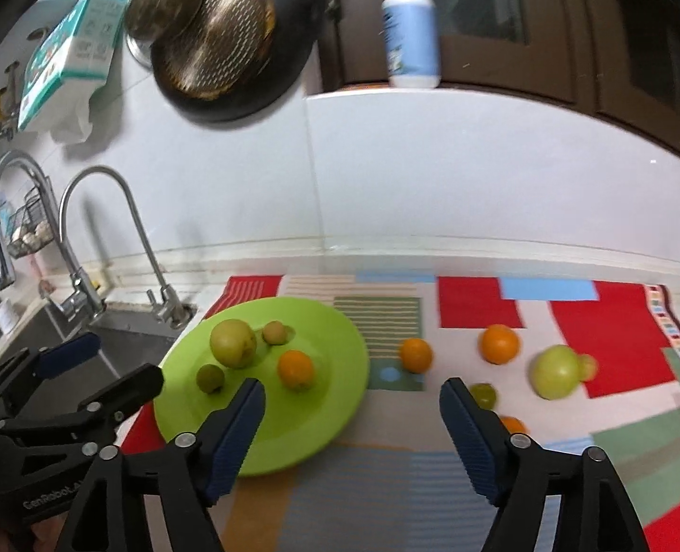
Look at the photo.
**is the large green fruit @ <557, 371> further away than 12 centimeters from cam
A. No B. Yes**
B. Yes

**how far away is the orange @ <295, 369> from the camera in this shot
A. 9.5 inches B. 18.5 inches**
A. 9.5 inches

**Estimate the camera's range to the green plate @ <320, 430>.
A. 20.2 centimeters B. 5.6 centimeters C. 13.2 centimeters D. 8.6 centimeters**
A. 20.2 centimeters

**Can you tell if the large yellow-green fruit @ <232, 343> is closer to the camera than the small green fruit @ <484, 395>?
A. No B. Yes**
A. No

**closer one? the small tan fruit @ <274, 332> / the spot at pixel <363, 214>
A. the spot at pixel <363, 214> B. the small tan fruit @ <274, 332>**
B. the small tan fruit @ <274, 332>

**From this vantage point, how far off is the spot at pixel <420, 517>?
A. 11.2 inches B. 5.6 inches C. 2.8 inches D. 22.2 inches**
B. 5.6 inches

